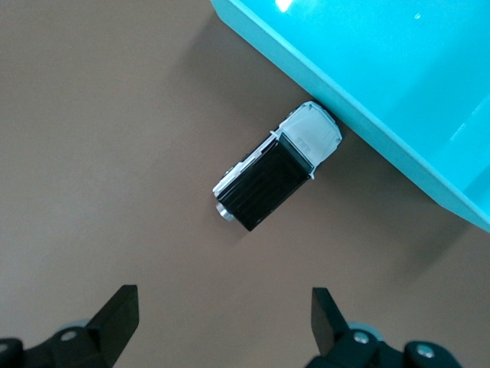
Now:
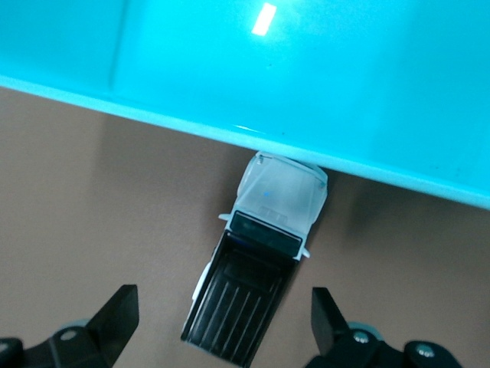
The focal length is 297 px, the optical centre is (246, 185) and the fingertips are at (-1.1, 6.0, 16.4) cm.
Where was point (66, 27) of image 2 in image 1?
out of view
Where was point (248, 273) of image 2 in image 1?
[279, 172]
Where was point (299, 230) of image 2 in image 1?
[313, 161]
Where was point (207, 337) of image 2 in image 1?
[235, 203]
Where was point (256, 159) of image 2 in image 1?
[306, 107]
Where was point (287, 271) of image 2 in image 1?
[300, 181]
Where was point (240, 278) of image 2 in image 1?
[272, 173]
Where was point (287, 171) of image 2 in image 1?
[322, 122]
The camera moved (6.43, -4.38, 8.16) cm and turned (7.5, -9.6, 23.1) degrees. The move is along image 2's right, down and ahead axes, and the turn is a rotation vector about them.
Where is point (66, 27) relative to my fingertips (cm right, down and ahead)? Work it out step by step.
Same point in image 1: out of view, so can't triangulate
Estimated depth: about 20.0 cm
Right of the camera: about -12.3 cm
Down from the camera: about -10.7 cm
From the fingertips = (right, down, depth) - fingertips = (-12.3, -10.7, 20.0) - (-1.1, 6.0, 16.4) = (-11.2, -16.7, 3.6) cm
If I closed now, would that point be between the fingertips? no
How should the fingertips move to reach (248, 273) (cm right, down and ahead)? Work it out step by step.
Same point in image 1: (279, 172)
Lens distortion: small
Corrected for the turn = (279, 172) rotated by (-7.5, 9.6, -23.1) degrees = (329, 188)
Disparity in y = 188 - 273 = -85 px
Pixels from centre = 188 - 185 = 3 px
Depth = (focal length * move down - pixels from centre * move ahead) / disparity = (297 * (-4.38) - 3 * 8.16) / (-85) = (-1300.86 - 24.48) / (-85) = -1325.34 / (-85) = 15.6 cm
Right of the camera = (x - centre x) * depth / focal length = (248 - 246) * 15.6 / 297 = 0.1 cm
Down from the camera = (y - centre y) * depth / focal length = (273 - 185) * 15.6 / 297 = 4.6 cm
From the fingertips = (right, down, depth) - fingertips = (0.1, 4.6, 15.6) - (-1.1, 6.0, 16.4) = (1.2, -1.4, -0.8) cm
If I closed now, would that point be between the fingertips? maybe
